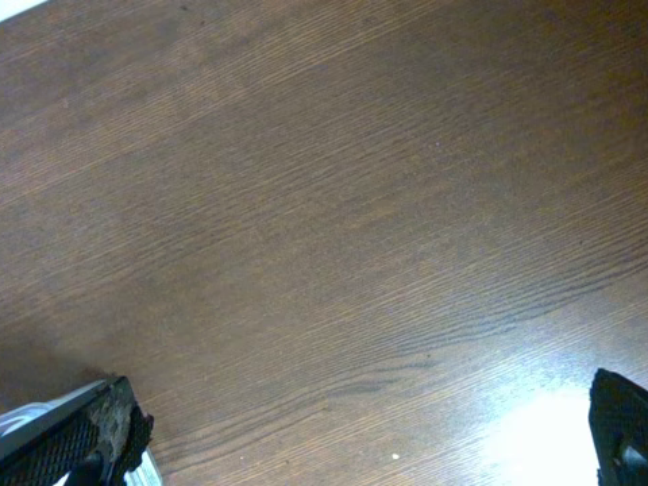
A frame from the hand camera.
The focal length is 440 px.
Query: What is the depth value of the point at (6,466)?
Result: 0.062 metres from the camera.
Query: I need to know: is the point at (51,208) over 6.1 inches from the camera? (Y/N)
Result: Y
